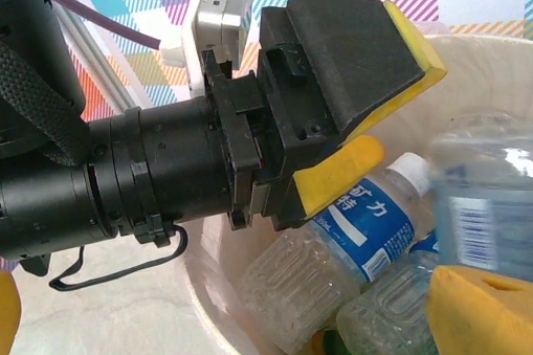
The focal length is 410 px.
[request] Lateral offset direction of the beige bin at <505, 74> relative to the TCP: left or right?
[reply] Right
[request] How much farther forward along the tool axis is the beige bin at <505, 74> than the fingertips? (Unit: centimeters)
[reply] About 20.3 cm
